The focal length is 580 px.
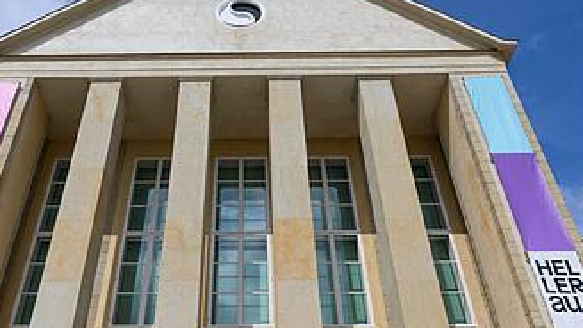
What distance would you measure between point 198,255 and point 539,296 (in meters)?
7.02

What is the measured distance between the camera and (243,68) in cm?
1593

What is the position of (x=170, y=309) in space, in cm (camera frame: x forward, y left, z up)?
(1196, 249, -291)

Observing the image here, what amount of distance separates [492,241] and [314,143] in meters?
5.87

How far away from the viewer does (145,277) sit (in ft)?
48.3

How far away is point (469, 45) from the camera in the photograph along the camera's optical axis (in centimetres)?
1699

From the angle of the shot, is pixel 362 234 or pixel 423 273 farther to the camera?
pixel 362 234

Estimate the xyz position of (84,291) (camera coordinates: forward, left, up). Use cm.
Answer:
(1217, 437, -265)

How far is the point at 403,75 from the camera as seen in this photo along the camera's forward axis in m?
16.3

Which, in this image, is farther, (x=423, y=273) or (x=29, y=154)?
(x=29, y=154)

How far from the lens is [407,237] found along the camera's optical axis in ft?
43.4

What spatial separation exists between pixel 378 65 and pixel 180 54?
5.56 metres

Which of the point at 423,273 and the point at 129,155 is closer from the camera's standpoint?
the point at 423,273

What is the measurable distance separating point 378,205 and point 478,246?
2.90m

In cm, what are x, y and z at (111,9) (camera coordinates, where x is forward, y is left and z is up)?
(1694, 550, 471)

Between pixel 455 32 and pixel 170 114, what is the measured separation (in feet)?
28.4

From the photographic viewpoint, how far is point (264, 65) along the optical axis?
16.1 meters

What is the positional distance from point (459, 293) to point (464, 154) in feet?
11.4

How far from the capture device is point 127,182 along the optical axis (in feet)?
53.7

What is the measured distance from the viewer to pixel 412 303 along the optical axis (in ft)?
40.5

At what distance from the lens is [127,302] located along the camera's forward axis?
47.0 ft
